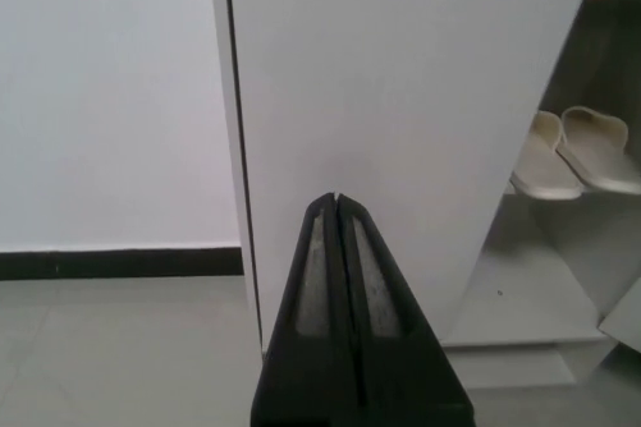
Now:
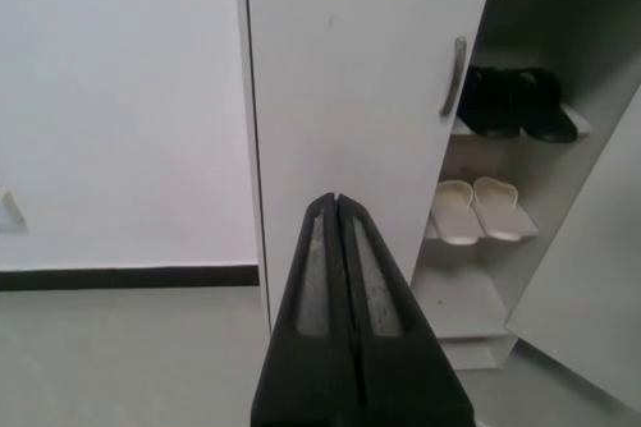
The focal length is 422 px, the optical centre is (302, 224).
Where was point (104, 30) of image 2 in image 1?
out of view
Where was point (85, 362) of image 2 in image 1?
[6, 378]
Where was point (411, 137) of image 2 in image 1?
out of view
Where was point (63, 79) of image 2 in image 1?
out of view
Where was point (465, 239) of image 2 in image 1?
[562, 192]
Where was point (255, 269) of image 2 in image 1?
[237, 253]
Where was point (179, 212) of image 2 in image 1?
[135, 172]
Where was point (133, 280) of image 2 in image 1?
[82, 268]
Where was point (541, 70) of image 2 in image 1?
out of view
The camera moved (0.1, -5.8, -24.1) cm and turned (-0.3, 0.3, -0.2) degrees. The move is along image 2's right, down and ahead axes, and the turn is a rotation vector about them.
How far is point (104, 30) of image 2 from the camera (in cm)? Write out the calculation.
Same point in image 1: out of view, so can't triangulate
Estimated depth ≈ 63.7 cm
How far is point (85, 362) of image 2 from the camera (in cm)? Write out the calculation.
Same point in image 1: (6, 378)
Lens distortion: small
Corrected for the turn = (6, 378) rotated by (0.3, -0.3, 0.2) degrees = (3, 375)
Shift in x = 3 − 85 = -82 px
Pixels from centre = 3 − 302 = -299 px
Depth = (focal length × move right − pixels from centre × move ahead) ÷ shift = (422 × 0.1 − (-299) × (-24.1)) ÷ (-82) = (42.2 − 7205.9) ÷ (-82) = -7163.7 ÷ (-82) = 87.4 cm
